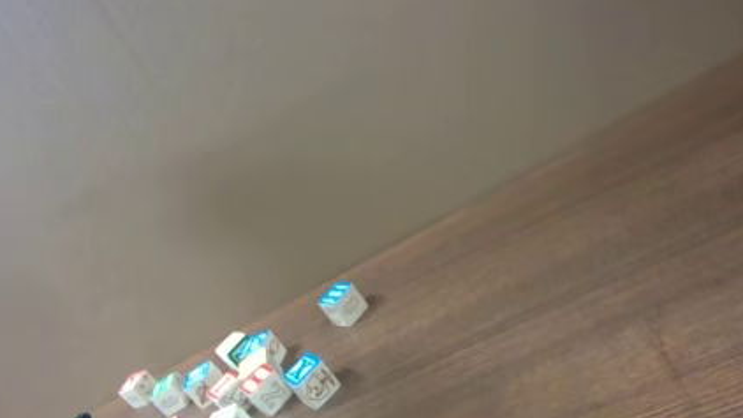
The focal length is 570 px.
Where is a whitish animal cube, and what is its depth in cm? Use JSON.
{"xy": [310, 376], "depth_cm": 45.9}
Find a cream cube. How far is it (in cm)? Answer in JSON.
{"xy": [340, 302], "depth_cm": 54.4}
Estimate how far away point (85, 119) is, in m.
0.593
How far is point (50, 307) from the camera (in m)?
0.699
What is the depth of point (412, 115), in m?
0.587
